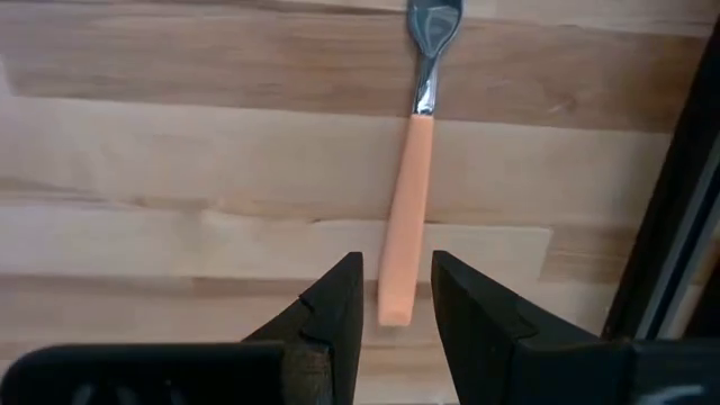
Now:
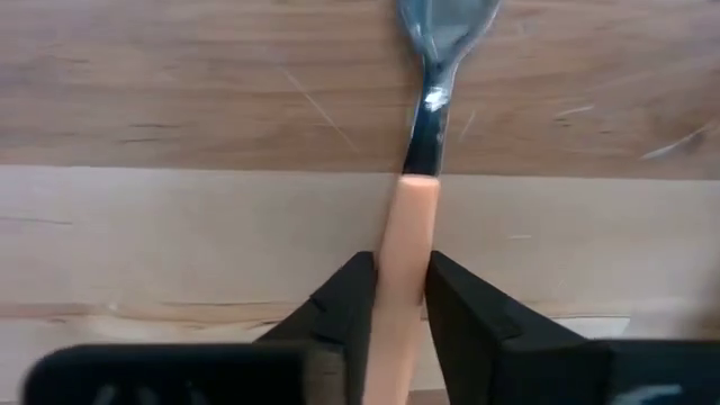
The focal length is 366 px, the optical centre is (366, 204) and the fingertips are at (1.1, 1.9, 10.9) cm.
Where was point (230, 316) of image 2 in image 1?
[295, 214]
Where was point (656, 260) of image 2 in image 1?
[562, 185]
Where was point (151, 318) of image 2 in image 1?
[244, 214]
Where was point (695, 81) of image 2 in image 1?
[566, 68]
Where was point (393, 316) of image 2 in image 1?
[405, 228]
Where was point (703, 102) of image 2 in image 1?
[573, 81]
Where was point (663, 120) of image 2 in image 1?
[552, 91]
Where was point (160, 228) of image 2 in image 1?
[260, 150]
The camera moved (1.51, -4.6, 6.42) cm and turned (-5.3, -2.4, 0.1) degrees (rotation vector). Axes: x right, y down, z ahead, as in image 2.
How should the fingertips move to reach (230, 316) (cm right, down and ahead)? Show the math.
Match in image 1: (295, 214)
Lens distortion: small
Corrected for the turn = (295, 214) rotated by (5.3, 2.4, -0.1) degrees = (311, 180)
Shift in y = 180 - 316 = -136 px
Pixels from centre = 180 - 204 = -24 px
Depth = (focal length * move down - pixels from centre * move ahead) / shift = (366 * (-4.6) - (-24) * 6.42) / (-136) = (-1683.6 - (-154.08)) / (-136) = -1529.52 / (-136) = 11.2 cm
Right of the camera = (x - centre x) * depth / focal length = (230 - 366) * 11.2 / 366 = -4.2 cm
Down from the camera = (y - centre y) * depth / focal length = (316 - 204) * 11.2 / 366 = 3.4 cm
Offset = (right, down, depth) - fingertips = (-4.2, 3.4, 11.2) - (1.1, 1.9, 10.9) = (-5.3, 1.5, 0.3) cm
Between the fingers? no
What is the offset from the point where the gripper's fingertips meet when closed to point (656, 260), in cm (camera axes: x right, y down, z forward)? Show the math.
Match in image 1: (562, 185)
Lens distortion: small
Corrected for the turn = (562, 185) rotated by (5.3, 2.4, -0.1) degrees = (584, 150)
Shift in y = 150 - 260 = -110 px
Pixels from centre = 150 - 204 = -54 px
Depth = (focal length * move down - pixels from centre * move ahead) / shift = (366 * (-4.6) - (-54) * 6.42) / (-110) = (-1683.6 - (-346.68)) / (-110) = -1336.92 / (-110) = 12.2 cm
Right of the camera = (x - centre x) * depth / focal length = (656 - 366) * 12.2 / 366 = 9.7 cm
Down from the camera = (y - centre y) * depth / focal length = (260 - 204) * 12.2 / 366 = 1.9 cm
Offset = (right, down, depth) - fingertips = (9.7, 1.9, 12.2) - (1.1, 1.9, 10.9) = (8.6, 0.0, 1.3) cm
Between the fingers? no
